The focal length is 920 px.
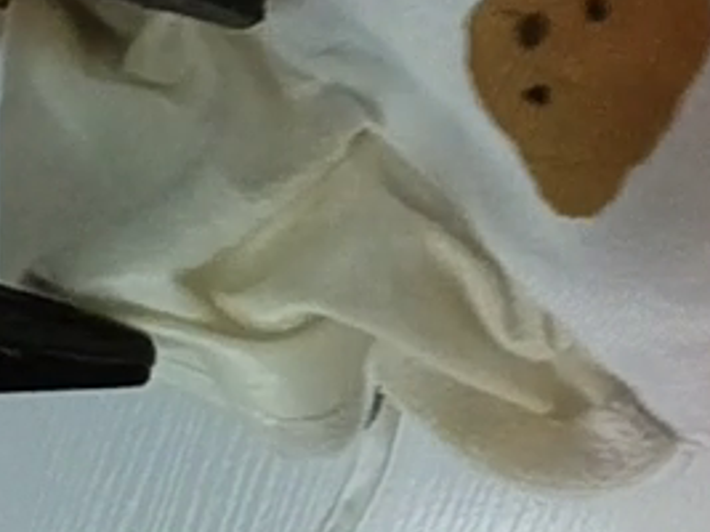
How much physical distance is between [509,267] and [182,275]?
0.159 feet

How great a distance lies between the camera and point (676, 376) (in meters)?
0.131

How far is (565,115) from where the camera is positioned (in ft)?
0.400

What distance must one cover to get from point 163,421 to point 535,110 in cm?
21.3

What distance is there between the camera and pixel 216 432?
0.975ft

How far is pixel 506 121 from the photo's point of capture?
0.126m

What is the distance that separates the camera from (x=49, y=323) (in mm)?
126

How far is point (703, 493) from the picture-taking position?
26.0 cm

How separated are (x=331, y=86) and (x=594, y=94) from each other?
4.5 centimetres

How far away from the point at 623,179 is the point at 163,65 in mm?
84

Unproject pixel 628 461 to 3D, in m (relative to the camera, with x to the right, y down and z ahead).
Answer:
(0.044, 0.030, 0.140)

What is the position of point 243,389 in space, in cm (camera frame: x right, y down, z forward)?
(-1.7, 1.9, 13.9)

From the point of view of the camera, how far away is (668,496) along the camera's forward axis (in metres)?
0.262

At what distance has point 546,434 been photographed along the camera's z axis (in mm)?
143

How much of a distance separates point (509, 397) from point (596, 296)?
2.3cm

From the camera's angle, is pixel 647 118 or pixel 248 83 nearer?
pixel 647 118

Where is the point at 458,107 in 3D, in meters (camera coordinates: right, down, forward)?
(0.015, -0.023, 0.130)

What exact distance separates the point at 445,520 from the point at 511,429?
14.3 cm

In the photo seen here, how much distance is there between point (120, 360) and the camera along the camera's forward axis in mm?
130
